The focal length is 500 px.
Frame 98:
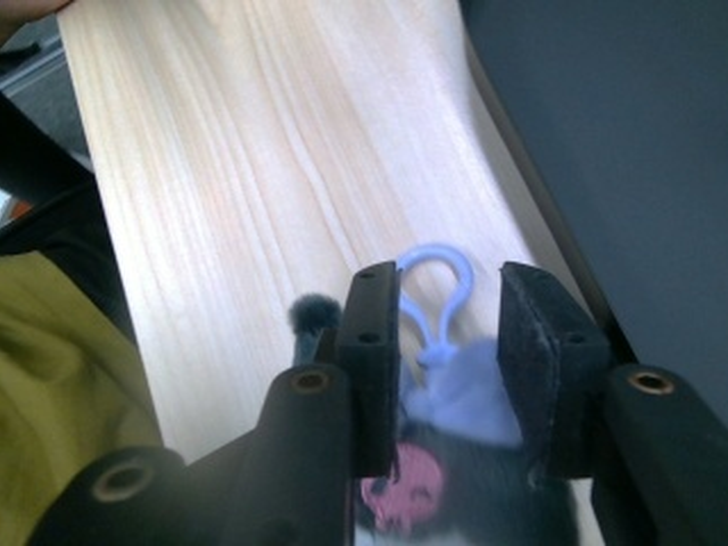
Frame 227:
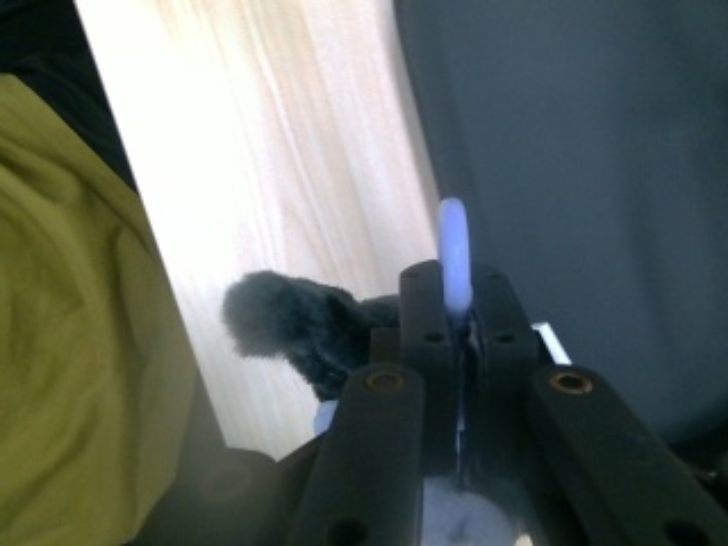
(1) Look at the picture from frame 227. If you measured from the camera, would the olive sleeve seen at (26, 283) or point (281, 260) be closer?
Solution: The nearer one is point (281, 260).
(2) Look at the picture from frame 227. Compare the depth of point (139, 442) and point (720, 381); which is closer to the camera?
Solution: Closer: point (720, 381)
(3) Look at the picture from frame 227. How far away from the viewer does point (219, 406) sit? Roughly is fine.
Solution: Approximately 0.27 metres.
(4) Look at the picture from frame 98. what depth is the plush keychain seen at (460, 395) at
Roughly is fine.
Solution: Close to 0.15 metres.
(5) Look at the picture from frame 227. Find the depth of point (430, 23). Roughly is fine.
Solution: It's roughly 0.23 metres from the lens.
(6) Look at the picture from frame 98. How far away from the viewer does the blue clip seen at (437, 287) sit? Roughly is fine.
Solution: Around 0.16 metres.
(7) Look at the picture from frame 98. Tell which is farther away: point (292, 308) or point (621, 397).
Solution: Probably point (292, 308).
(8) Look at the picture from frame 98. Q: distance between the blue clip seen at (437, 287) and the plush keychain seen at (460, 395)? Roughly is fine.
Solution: ~0.03 metres
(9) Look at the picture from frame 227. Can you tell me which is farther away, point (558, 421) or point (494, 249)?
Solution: Point (494, 249), I'd say.
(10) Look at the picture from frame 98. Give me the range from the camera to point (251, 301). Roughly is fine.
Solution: 0.18 metres or so.
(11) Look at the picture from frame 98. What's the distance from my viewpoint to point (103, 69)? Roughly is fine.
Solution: The depth is 0.22 metres.
